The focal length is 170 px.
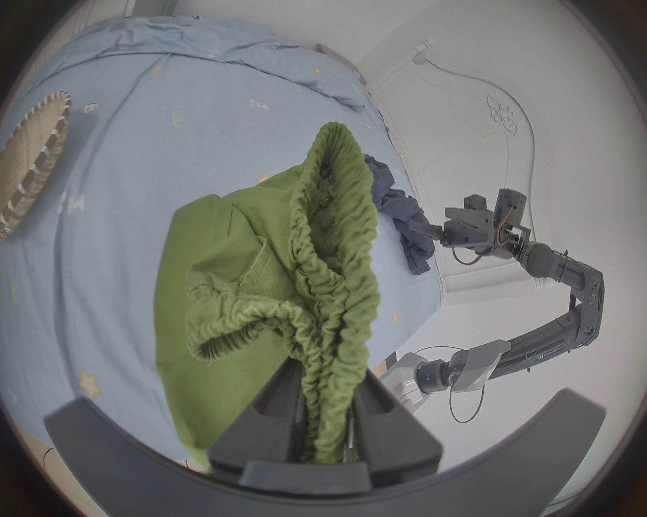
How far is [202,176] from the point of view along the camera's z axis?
9.05 inches

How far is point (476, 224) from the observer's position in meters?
0.177

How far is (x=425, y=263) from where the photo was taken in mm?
501

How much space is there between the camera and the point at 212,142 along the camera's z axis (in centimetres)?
24.8

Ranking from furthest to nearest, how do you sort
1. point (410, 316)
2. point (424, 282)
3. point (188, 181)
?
1. point (424, 282)
2. point (410, 316)
3. point (188, 181)

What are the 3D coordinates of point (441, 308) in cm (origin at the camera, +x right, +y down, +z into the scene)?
(51.8, 21.9, 66.0)

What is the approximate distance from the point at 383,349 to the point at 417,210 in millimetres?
399

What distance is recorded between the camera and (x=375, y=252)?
1.460 feet

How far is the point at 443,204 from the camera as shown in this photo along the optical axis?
27.11 inches

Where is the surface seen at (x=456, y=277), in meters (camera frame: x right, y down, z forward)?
(0.593, 0.084, 0.663)

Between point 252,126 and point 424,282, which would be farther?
point 424,282

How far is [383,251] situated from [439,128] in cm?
74.4

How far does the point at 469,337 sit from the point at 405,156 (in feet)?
3.114

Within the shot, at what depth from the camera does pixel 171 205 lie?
195 millimetres

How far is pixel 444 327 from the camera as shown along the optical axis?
0.702 metres

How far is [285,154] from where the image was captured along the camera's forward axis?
342mm

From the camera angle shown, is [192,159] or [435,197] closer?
[192,159]

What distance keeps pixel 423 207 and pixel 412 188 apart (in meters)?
0.105

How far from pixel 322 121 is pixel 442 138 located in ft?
2.002

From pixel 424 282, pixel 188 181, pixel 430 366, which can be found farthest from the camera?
pixel 424 282

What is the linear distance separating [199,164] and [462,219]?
401 mm

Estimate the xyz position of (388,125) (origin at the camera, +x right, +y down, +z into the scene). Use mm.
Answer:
(381, -778, 830)

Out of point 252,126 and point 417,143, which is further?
point 417,143
